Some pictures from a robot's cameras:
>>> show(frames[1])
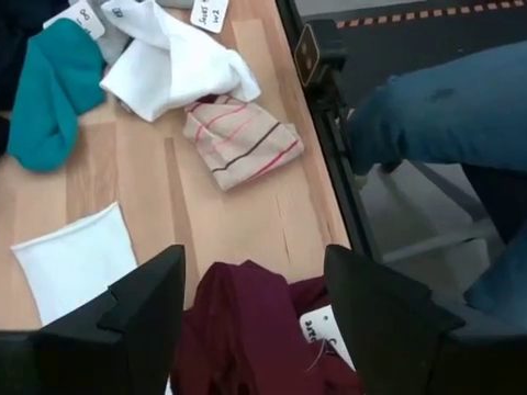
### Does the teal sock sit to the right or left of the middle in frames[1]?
left

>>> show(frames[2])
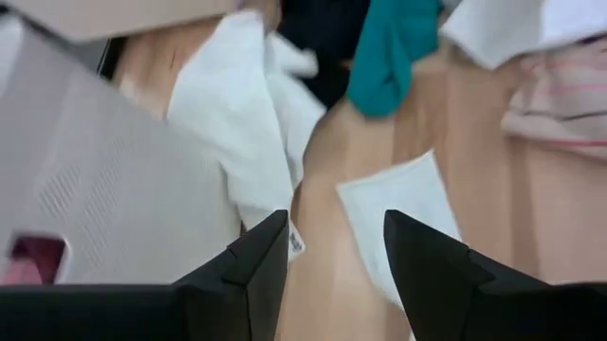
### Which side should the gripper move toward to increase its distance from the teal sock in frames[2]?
left

